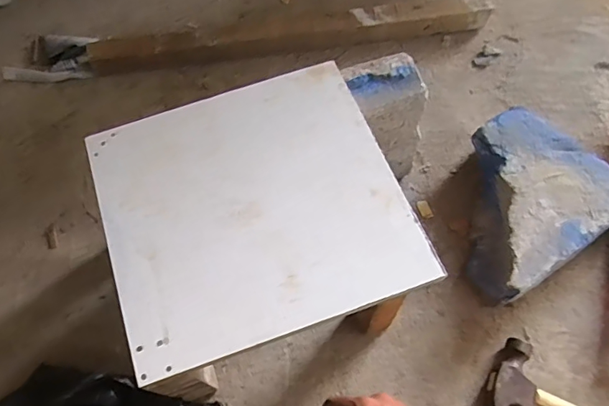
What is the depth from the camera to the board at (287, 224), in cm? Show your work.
Opposite edges: (114, 283), (399, 182)
Actual span across the line of sight ~ 30.5 cm
Span in pixels = sqrt((399 - 114)**2 + (283 - 182)**2) = 302 px
Focal length ~ 470 px
Depth = focal length * actual span / span in pixels = 470 * 30.5 / 302 = 47.5 cm
